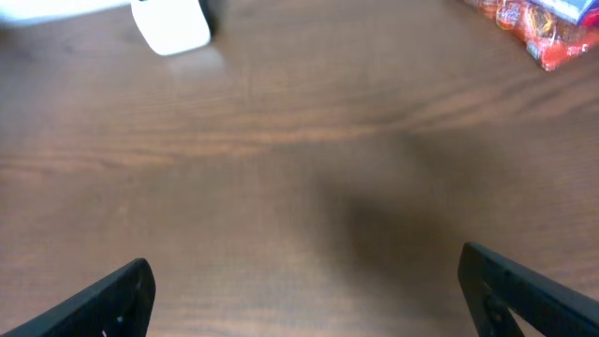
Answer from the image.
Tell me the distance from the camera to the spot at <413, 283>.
23.2cm.
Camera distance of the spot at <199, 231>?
28.9cm.
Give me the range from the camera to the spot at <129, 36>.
47.7cm.
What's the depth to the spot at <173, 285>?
26.8cm.
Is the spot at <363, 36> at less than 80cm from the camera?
Yep.
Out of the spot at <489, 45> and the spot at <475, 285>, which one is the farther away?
The spot at <489, 45>.
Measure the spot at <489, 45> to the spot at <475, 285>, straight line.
33.8cm.
